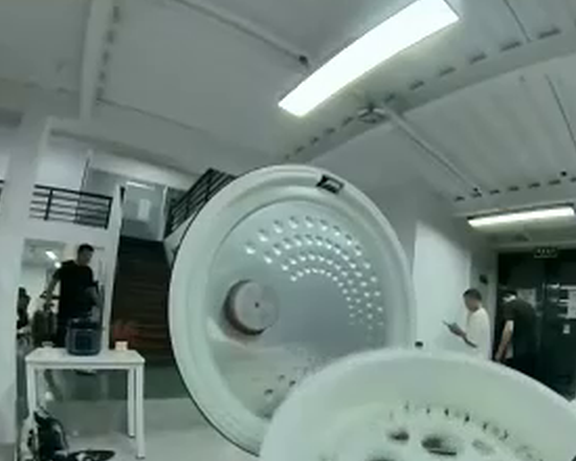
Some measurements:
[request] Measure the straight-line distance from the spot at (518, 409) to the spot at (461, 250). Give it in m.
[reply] 4.21 m
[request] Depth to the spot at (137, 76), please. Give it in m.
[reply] 2.45 m
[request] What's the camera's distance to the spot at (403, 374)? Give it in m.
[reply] 0.20 m
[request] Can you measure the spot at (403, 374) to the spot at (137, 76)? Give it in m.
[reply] 2.89 m
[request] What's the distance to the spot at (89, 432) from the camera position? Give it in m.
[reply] 2.12 m
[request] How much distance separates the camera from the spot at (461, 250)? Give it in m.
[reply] 3.82 m
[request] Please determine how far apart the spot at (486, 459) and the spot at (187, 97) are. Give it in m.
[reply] 3.00 m
